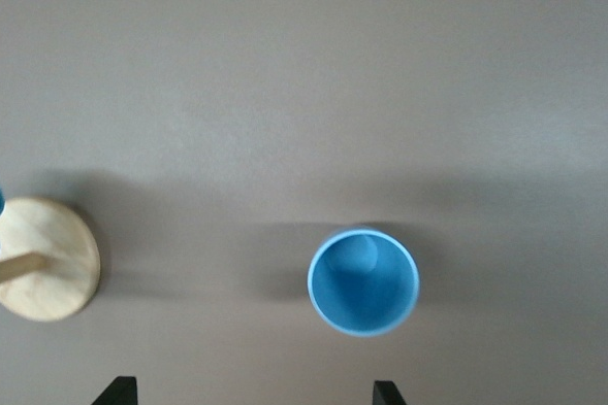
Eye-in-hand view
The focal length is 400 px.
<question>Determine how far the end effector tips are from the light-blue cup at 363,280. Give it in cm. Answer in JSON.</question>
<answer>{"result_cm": 24.2}</answer>
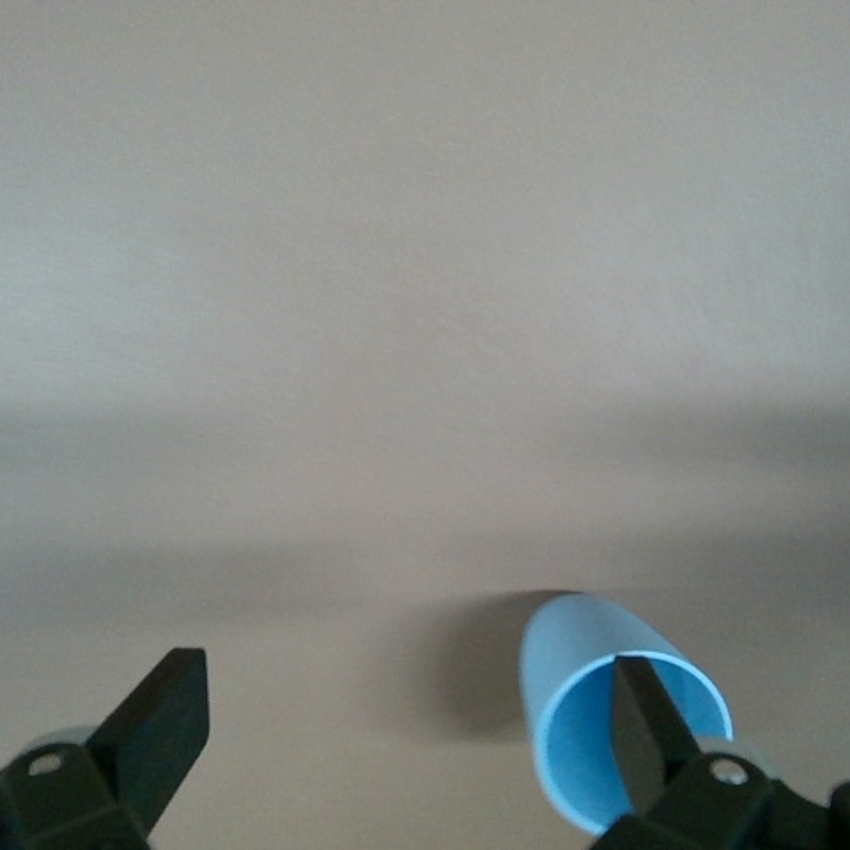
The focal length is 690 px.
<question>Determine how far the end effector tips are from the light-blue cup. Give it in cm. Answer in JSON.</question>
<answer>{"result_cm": 14.7}</answer>
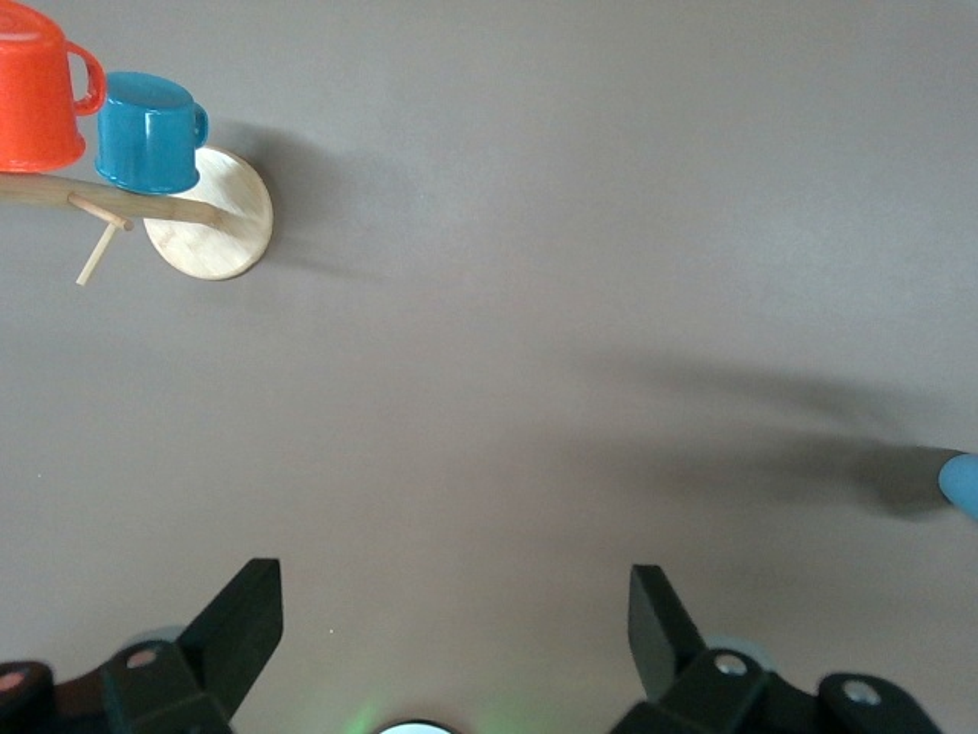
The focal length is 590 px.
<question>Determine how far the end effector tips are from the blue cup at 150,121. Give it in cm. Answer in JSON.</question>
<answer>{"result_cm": 44.4}</answer>
